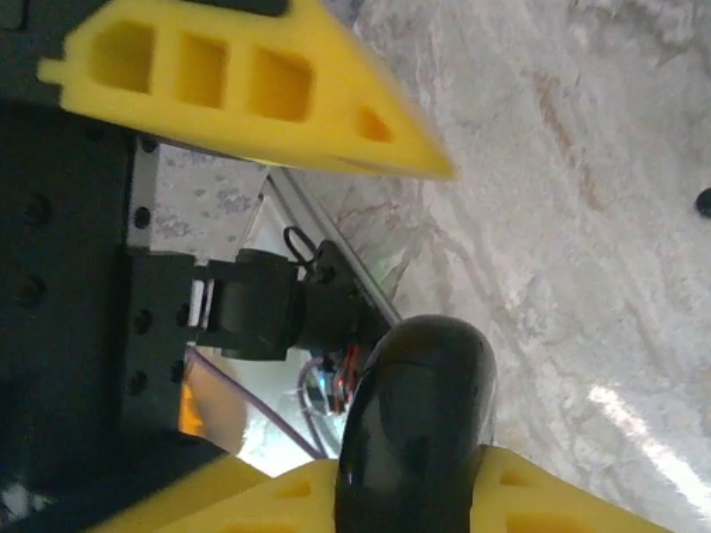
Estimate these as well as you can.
As the crow flies, the surface at (459,11) to the charging case at (415,377) is 46.9 cm.
Between the table at (620,81) and the charging case at (415,377), the one that comes first in depth is the charging case.
The distance from the table at (620,81) to the surface at (107,244) is 31.6 cm.
The surface at (459,11) lies at roughly 47.5 cm from the camera.
The z-distance from the camera to the surface at (258,330) is 43.4 cm.
Going straight from the surface at (82,34) to the surface at (591,353) covers 30.2 cm.
